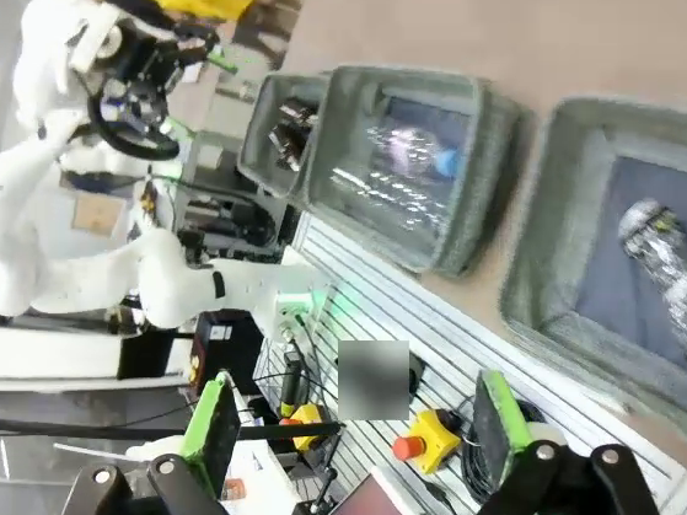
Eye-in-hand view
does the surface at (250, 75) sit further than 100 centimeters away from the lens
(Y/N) Y
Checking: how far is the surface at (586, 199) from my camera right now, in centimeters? 39.3 centimeters
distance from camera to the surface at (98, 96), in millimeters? 478 millimeters
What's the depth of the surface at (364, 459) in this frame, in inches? 32.2 inches
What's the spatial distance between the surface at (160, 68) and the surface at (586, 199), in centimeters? 49.8 centimeters
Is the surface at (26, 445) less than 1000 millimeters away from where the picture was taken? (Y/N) N
